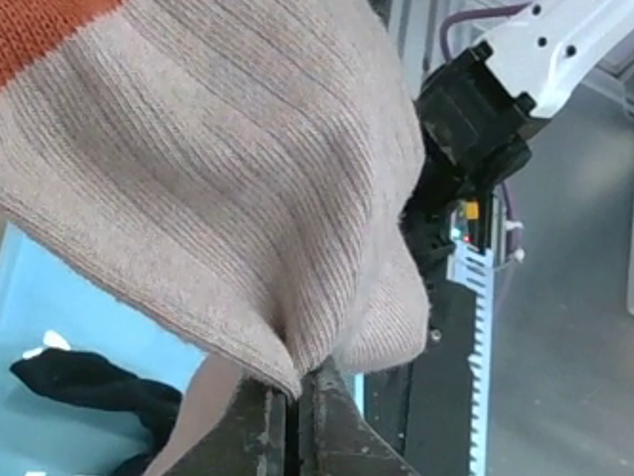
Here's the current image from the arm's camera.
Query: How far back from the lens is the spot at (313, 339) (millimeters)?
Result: Around 119 mm.
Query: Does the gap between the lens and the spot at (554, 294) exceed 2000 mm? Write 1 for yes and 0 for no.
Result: 0
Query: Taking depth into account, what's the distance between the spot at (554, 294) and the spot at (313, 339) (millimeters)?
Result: Around 625 mm, point to point.
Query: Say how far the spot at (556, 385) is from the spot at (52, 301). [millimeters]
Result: Looks like 394 mm.
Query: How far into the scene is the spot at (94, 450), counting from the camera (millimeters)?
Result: Roughly 469 mm.
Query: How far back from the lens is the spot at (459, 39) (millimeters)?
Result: Close to 837 mm.
